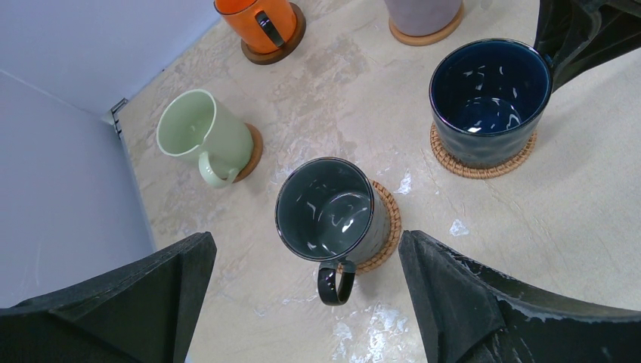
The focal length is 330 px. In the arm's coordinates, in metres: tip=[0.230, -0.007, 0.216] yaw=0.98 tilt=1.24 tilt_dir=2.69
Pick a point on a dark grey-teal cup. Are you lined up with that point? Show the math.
Dark grey-teal cup: at (332, 218)
Going straight down, the gripper lands at: (395, 280)
Gap right in the image ≈ -0.061 m
Gap up in the image ≈ 0.066 m
Image right, in the arm's axes = (cos(yaw), sin(yaw)) = (cos(0.98), sin(0.98)) = (0.557, 0.830)
Image up, in the arm's axes = (-sin(yaw), cos(yaw)) = (-0.830, 0.557)
Move = gap right · image right + gap up · image up = -0.061 · (0.557, 0.830) + 0.066 · (-0.830, 0.557) = (-0.089, -0.014) m
Target = tip + move = (0.230, -0.007) + (-0.089, -0.014) = (0.141, -0.021) m
Length of the move = √((-0.089)² + (-0.014)²) = 0.090 m
Lined up (within 0.02 m)? 0.090 ≥ 0.02, so no
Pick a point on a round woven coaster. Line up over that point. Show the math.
Round woven coaster: at (470, 173)
Going straight down, the gripper lands at: (395, 280)
Gap right in the image ≈ 0.084 m
Gap up in the image ≈ 0.100 m
Image right, in the arm's axes = (cos(yaw), sin(yaw)) = (cos(0.98), sin(0.98)) = (0.557, 0.830)
Image up, in the arm's axes = (-sin(yaw), cos(yaw)) = (-0.830, 0.557)
Move = gap right · image right + gap up · image up = 0.084 · (0.557, 0.830) + 0.100 · (-0.830, 0.557) = (-0.036, 0.125) m
Target = tip + move = (0.230, -0.007) + (-0.036, 0.125) = (0.194, 0.118) m
Length of the move = √((-0.036)² + 0.125²) = 0.130 m
Lined up already (within 0.02 m)? 0.130 ≥ 0.02, so no
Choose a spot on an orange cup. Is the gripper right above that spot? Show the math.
Orange cup: at (261, 19)
Going straight down, the gripper lands at: (395, 280)
Gap right in the image ≈ -0.126 m
Gap up in the image ≈ 0.312 m
Image right, in the arm's axes = (cos(yaw), sin(yaw)) = (cos(0.98), sin(0.98)) = (0.557, 0.830)
Image up, in the arm's axes = (-sin(yaw), cos(yaw)) = (-0.830, 0.557)
Move = gap right · image right + gap up · image up = -0.126 · (0.557, 0.830) + 0.312 · (-0.830, 0.557) = (-0.329, 0.069) m
Target = tip + move = (0.230, -0.007) + (-0.329, 0.069) = (-0.099, 0.062) m
Length of the move = √((-0.329)² + 0.069²) = 0.336 m
Lined up (within 0.02 m)? 0.336 ≥ 0.02, so no
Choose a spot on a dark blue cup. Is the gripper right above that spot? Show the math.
Dark blue cup: at (490, 85)
Going straight down, the gripper lands at: (395, 280)
Gap right in the image ≈ 0.112 m
Gap up in the image ≈ 0.165 m
Image right, in the arm's axes = (cos(yaw), sin(yaw)) = (cos(0.98), sin(0.98)) = (0.557, 0.830)
Image up, in the arm's axes = (-sin(yaw), cos(yaw)) = (-0.830, 0.557)
Move = gap right · image right + gap up · image up = 0.112 · (0.557, 0.830) + 0.165 · (-0.830, 0.557) = (-0.075, 0.185) m
Target = tip + move = (0.230, -0.007) + (-0.075, 0.185) = (0.155, 0.178) m
Length of the move = √((-0.075)² + 0.185²) = 0.200 m
Lined up (within 0.02 m)? 0.200 ≥ 0.02, so no
